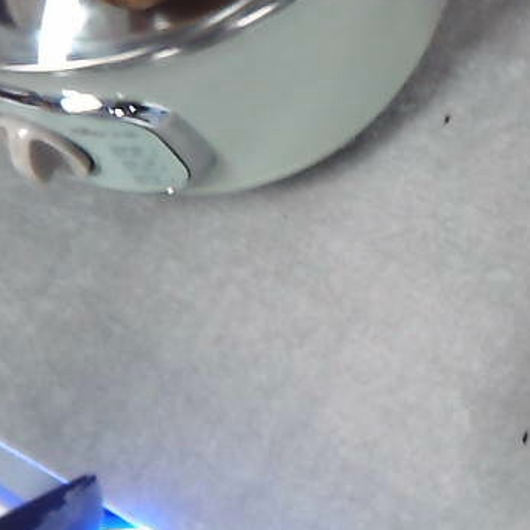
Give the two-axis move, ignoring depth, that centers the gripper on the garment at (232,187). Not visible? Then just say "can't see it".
can't see it
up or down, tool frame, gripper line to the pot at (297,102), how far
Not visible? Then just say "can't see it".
2.7 in up
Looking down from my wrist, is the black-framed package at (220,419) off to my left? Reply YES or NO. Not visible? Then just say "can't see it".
can't see it
